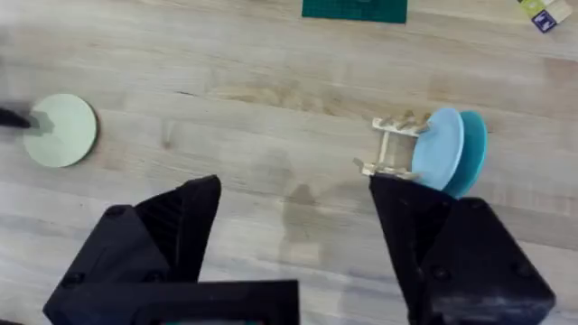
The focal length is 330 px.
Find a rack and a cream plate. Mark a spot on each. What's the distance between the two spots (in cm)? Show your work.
Rack: at (390, 149), depth ≈ 48.2 cm
Cream plate: at (62, 131), depth ≈ 51.2 cm
Gap in the image plane ≈ 50.1 cm
Depth gap = 51.2 - 48.2 = 3.0 cm
Total distance = √(gap in the image plane² + depth gap²) = √(50.1² + 3.0²) = 50.2 cm
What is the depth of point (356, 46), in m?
0.507
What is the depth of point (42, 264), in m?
0.491
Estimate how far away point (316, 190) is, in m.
0.483
